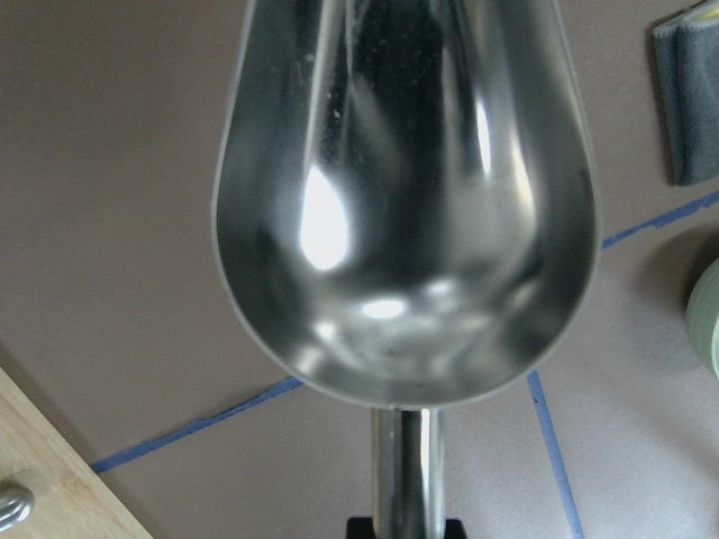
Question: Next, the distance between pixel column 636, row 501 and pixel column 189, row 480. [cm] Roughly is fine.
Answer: 42 cm.

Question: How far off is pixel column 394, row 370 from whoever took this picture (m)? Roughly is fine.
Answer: 0.12 m.

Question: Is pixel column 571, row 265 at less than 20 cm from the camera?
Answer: Yep.

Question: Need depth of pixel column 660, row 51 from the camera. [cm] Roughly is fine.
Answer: 36 cm.

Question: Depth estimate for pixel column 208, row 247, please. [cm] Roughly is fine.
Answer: 35 cm.

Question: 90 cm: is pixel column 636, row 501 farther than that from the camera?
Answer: Nope.

